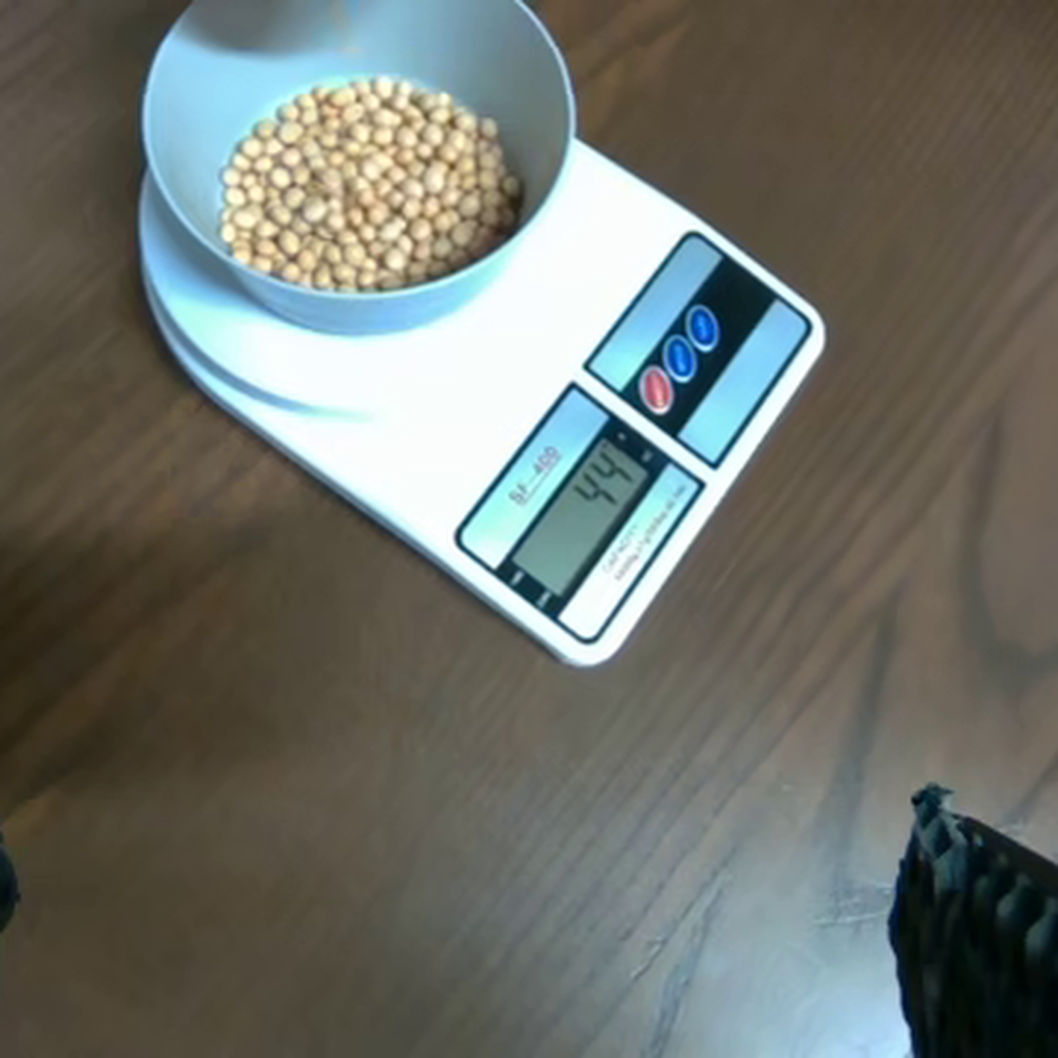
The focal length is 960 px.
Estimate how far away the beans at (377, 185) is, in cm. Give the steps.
Actual span ≈ 9.3 cm
Edges: (224, 185), (521, 185)
Span in pixels = 521 - 224 = 297 px
Distance = focal length * actual span / span in pixels = 960 * 9.3 / 297 = 30.1 cm
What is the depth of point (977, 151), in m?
0.38
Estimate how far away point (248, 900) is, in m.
0.28
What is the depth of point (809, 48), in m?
0.39
